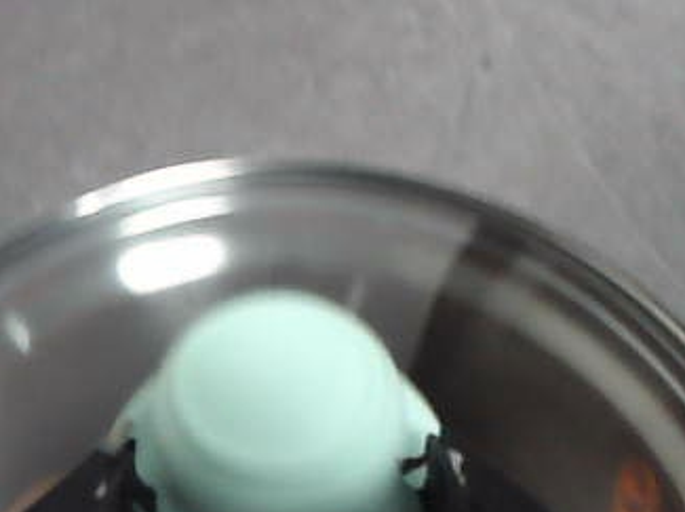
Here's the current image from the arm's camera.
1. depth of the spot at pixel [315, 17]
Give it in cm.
46.6 centimetres.
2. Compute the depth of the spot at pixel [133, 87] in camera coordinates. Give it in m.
0.429 metres.
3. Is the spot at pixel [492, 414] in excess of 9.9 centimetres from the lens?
Yes.
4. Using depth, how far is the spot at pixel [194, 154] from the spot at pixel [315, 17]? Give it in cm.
10.9 centimetres.
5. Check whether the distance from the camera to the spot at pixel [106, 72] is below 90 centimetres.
Yes.
